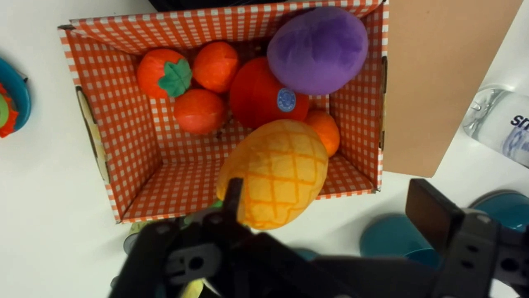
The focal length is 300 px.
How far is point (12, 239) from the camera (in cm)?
41.8
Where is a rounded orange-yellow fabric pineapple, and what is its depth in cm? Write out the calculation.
Position in the image: (280, 171)
Edge pixels: (243, 139), (306, 208)
Size in the image = √((306 - 243)² + (208 - 139)²) = 93 px
Physical size ≈ 7.5 cm
Distance from the camera = focal length × physical size / size in the image = 300 × 7.5 / 93 = 24.2 cm
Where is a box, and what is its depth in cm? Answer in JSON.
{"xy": [119, 103], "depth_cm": 29.4}
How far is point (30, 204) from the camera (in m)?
0.40
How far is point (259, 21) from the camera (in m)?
0.26
